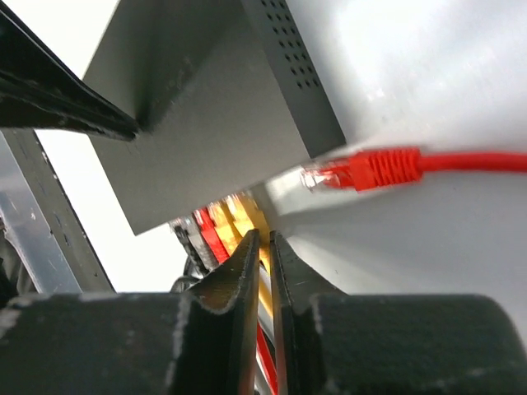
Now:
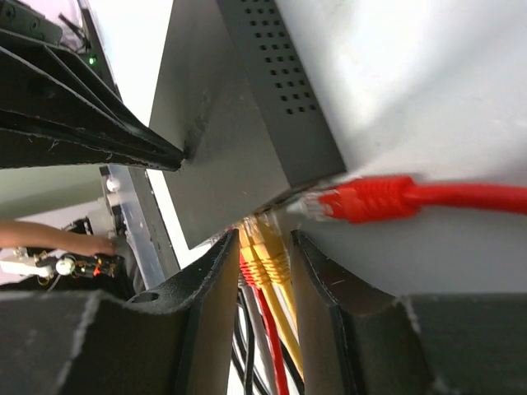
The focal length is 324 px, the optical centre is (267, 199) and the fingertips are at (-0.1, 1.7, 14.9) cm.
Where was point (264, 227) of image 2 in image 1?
[248, 205]
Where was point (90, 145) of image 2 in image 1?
[41, 104]
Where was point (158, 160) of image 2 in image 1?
[115, 127]
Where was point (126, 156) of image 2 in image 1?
[81, 121]
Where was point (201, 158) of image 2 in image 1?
[168, 129]
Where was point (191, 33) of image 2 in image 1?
out of view
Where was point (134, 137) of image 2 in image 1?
[92, 98]
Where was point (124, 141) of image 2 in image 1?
[81, 103]
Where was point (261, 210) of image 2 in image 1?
[254, 185]
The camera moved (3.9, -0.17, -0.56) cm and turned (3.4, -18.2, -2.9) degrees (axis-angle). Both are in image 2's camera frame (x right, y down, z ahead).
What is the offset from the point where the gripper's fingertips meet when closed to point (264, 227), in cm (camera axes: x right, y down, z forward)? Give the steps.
In image 1: (248, 205)
Lens distortion: small
Without the rotation = (248, 205) rotated by (-3.4, 18.2, 2.9) degrees = (352, 227)
Disparity in x = 352 - 264 = 88 px
Pixels from centre = 352 - 267 = 85 px
Depth = (focal length × move right - pixels from centre × move ahead) / disparity = (324 × 3.9 - 85 × (-0.56)) / 88 = (1263.6 - (-47.6)) / 88 = 1311.2 / 88 = 14.9 cm
Right of the camera = (x - centre x) × depth / focal length = (264 - 267) × 14.9 / 324 = -0.1 cm
Down from the camera = (y - centre y) × depth / focal length = (227 - 199) × 14.9 / 324 = 1.3 cm
Offset = (right, down, depth) - fingertips = (-0.1, 1.3, 14.9) - (-0.1, 1.7, 14.9) = (0.0, -0.4, 0.0) cm
Between the fingers? yes
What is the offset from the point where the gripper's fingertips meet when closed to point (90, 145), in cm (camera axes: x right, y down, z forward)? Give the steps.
In image 1: (41, 104)
Lens distortion: small
Without the rotation = (41, 104) rotated by (-3.4, 18.2, 2.9) degrees = (175, 129)
Disparity in x = 175 - 90 = 85 px
Pixels from centre = 175 - 267 = -92 px
Depth = (focal length × move right - pixels from centre × move ahead) / disparity = (324 × 3.9 - (-92) × (-0.56)) / 85 = (1263.6 - 51.52) / 85 = 1212.08 / 85 = 14.3 cm
Right of the camera = (x - centre x) × depth / focal length = (90 - 267) × 14.3 / 324 = -7.8 cm
Down from the camera = (y - centre y) × depth / focal length = (145 - 199) × 14.3 / 324 = -2.4 cm
Offset = (right, down, depth) - fingertips = (-7.8, -2.4, 14.3) - (-0.1, 1.7, 14.9) = (-7.7, -4.1, -0.6) cm
Between the fingers? no
